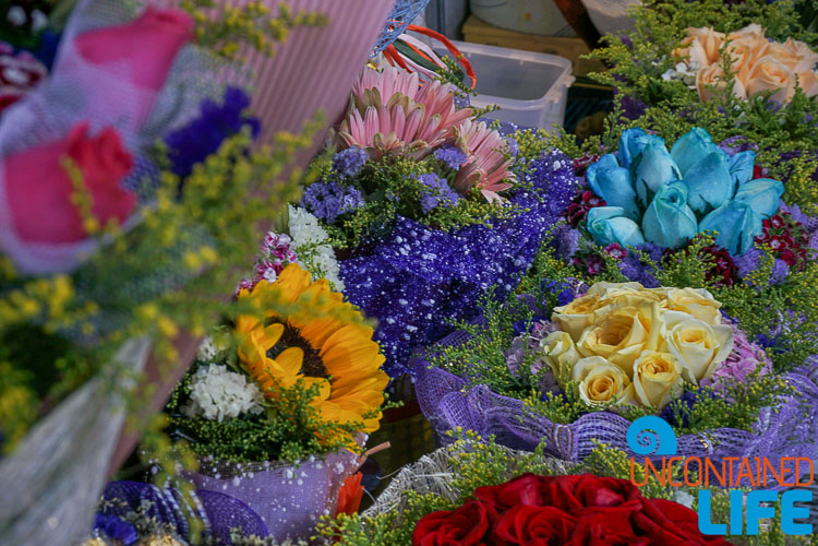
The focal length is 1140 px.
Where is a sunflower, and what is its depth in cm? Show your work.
Pixel: (314, 348)
Endpoints: (242, 289), (380, 414)
Apparent span = sqrt((380 - 242)**2 + (414 - 289)**2) = 186 px
True span ~ 15.2 cm
Distance from the camera = focal length * true span / apparent span = 1140 * 15.2 / 186 = 93.2 cm
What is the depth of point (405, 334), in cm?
110.8
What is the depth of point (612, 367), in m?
0.985
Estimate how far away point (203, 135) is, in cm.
60.5
